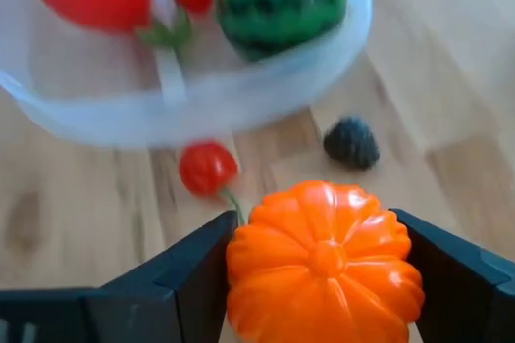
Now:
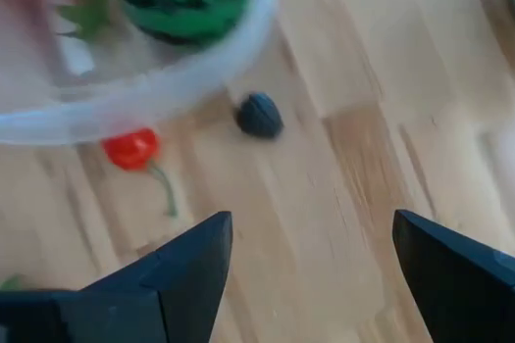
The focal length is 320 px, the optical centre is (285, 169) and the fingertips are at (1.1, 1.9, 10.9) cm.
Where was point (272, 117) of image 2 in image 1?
[366, 142]
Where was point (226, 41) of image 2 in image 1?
[319, 43]
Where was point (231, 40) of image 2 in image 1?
[325, 44]
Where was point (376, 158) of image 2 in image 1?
[499, 199]
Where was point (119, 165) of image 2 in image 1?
[190, 187]
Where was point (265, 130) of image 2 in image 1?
[359, 158]
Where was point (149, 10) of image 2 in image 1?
[245, 14]
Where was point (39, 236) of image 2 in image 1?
[95, 267]
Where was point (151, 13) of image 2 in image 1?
[247, 17]
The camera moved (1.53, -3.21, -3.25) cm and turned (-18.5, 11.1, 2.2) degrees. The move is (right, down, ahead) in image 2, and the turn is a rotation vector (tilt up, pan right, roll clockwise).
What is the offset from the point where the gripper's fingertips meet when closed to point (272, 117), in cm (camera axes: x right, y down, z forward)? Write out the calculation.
Match in image 1: (366, 142)
Lens distortion: small
Corrected for the turn = (366, 142) rotated by (18.5, -11.1, -2.2) degrees = (303, 31)
Disparity in y = 31 - 117 = -86 px
Pixels from centre = 31 - 169 = -138 px
Depth = (focal length * move down - pixels from centre * move ahead) / disparity = (320 * (-3.21) - (-138) * (-3.25)) / (-86) = (-1027.2 - 448.5) / (-86) = -1475.7 / (-86) = 17.2 cm
Right of the camera = (x - centre x) * depth / focal length = (272 - 285) * 17.2 / 320 = -0.7 cm
Down from the camera = (y - centre y) * depth / focal length = (117 - 169) * 17.2 / 320 = -2.8 cm
Offset = (right, down, depth) - fingertips = (-0.7, -2.8, 17.2) - (1.1, 1.9, 10.9) = (-1.8, -4.7, 6.3) cm
Would the fingertips close on that exact spot? no
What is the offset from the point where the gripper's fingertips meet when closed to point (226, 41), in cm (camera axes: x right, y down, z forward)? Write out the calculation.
Match in image 1: (319, 43)
Lens distortion: small
Corrected for the turn = (319, 43) rotated by (18.5, -11.1, -2.2) degrees = (249, -100)
Disparity in y = -100 - 41 = -141 px
Pixels from centre = -100 - 169 = -269 px
Depth = (focal length * move down - pixels from centre * move ahead) / disparity = (320 * (-3.21) - (-269) * (-3.25)) / (-141) = (-1027.2 - 874.25) / (-141) = -1901.45 / (-141) = 13.5 cm
Right of the camera = (x - centre x) * depth / focal length = (226 - 285) * 13.5 / 320 = -2.5 cm
Down from the camera = (y - centre y) * depth / focal length = (41 - 169) * 13.5 / 320 = -5.4 cm
Offset = (right, down, depth) - fingertips = (-2.5, -5.4, 13.5) - (1.1, 1.9, 10.9) = (-3.6, -7.3, 2.6) cm
Would the fingertips close on that exact spot? no
